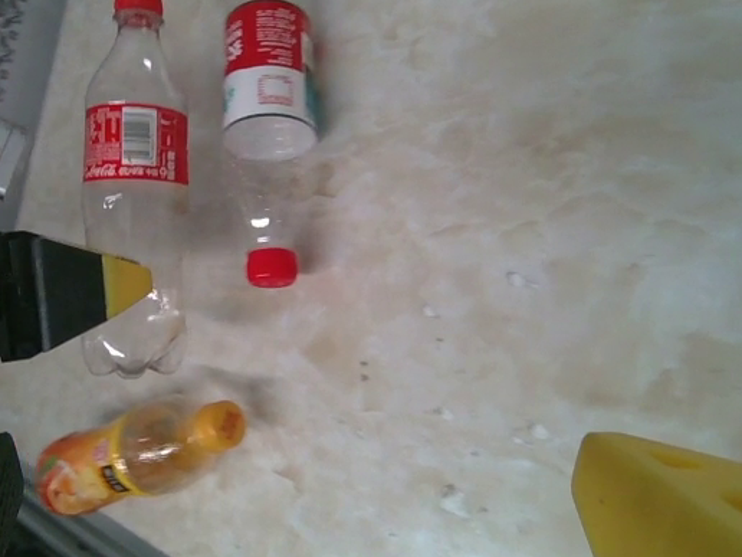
Seen from the wrist camera, the bottle located at <135, 176> is offset from the fingertips by 9.0 cm to the left.
In the gripper's forward direction, the gap from the tips to the bottle located at <135, 176> measures 24.2 cm.
